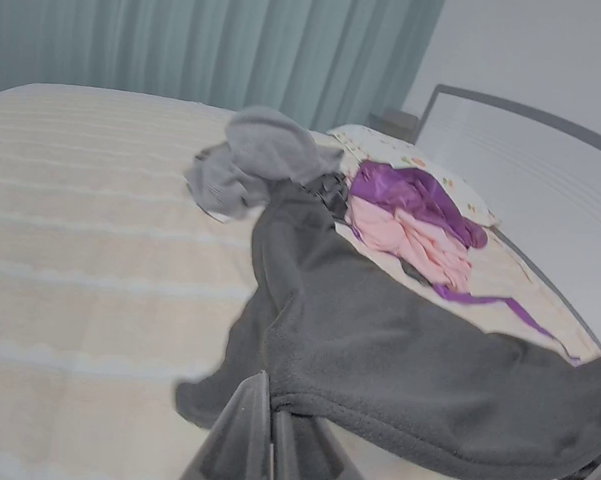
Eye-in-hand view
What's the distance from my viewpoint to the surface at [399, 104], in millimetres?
1495 mm

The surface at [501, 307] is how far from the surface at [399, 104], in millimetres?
1492 mm

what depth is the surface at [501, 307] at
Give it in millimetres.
391 mm

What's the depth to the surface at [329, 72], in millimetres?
1318 mm

